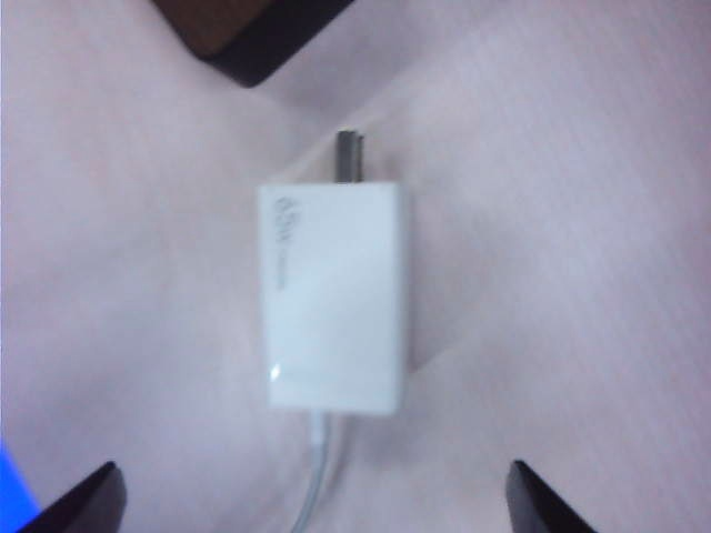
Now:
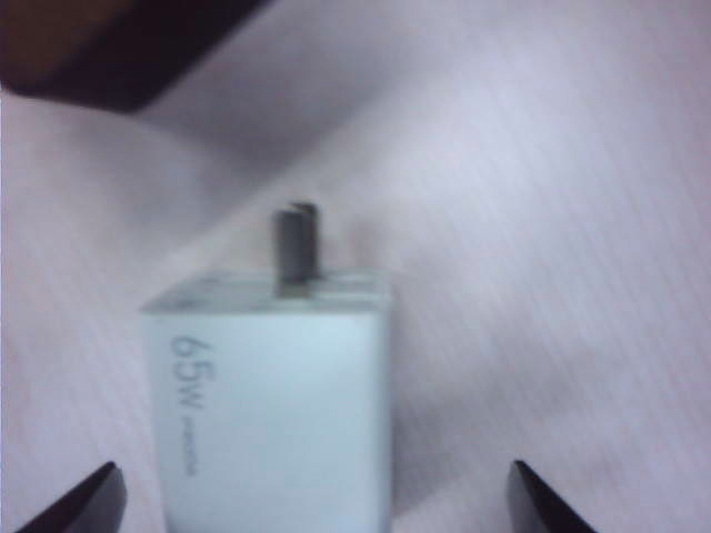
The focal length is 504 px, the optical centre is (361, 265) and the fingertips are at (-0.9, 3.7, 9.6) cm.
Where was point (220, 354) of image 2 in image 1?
[302, 209]
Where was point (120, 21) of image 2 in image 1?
[260, 17]
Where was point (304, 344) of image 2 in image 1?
[352, 201]
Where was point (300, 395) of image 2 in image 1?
[349, 234]
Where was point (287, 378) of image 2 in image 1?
[341, 223]
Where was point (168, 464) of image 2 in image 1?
[267, 283]
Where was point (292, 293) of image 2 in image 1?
[346, 181]
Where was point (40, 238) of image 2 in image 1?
[191, 165]
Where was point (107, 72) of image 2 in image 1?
[248, 51]
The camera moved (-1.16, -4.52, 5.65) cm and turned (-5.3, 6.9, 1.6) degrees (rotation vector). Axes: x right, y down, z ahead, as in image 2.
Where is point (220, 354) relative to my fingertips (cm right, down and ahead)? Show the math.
Match in image 1: (302, 209)
Lens distortion: small
Corrected for the turn = (302, 209) rotated by (5.3, -6.9, -1.6) degrees = (236, 162)
Disparity in y = 162 - 354 = -192 px
Pixels from centre = 162 - 265 = -103 px
Depth = (focal length * move down - pixels from centre * move ahead) / disparity = (504 * (-4.52) - (-103) * 5.65) / (-192) = (-2278.08 - (-581.95)) / (-192) = -1696.13 / (-192) = 8.8 cm
Right of the camera = (x - centre x) * depth / focal length = (220 - 361) * 8.8 / 504 = -2.5 cm
Down from the camera = (y - centre y) * depth / focal length = (354 - 265) * 8.8 / 504 = 1.6 cm
From the fingertips = (right, down, depth) - fingertips = (-2.5, 1.6, 8.8) - (-0.9, 3.7, 9.6) = (-1.6, -2.1, -0.8) cm
Would the fingertips close on that exact spot? no
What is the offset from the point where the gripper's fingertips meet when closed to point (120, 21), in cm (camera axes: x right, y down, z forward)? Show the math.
Match in image 1: (260, 17)
Lens distortion: small
Corrected for the turn = (260, 17) rotated by (5.3, -6.9, -1.6) degrees = (179, -50)
Disparity in y = -50 - 21 = -71 px
Pixels from centre = -50 - 265 = -315 px
Depth = (focal length * move down - pixels from centre * move ahead) / disparity = (504 * (-4.52) - (-315) * 5.65) / (-71) = (-2278.08 - (-1779.75)) / (-71) = -498.33 / (-71) = 7.0 cm
Right of the camera = (x - centre x) * depth / focal length = (120 - 361) * 7.0 / 504 = -3.3 cm
Down from the camera = (y - centre y) * depth / focal length = (21 - 265) * 7.0 / 504 = -3.4 cm
From the fingertips = (right, down, depth) - fingertips = (-3.3, -3.4, 7.0) - (-0.9, 3.7, 9.6) = (-2.4, -7.1, -2.6) cm
Would the fingertips close on that exact spot? no
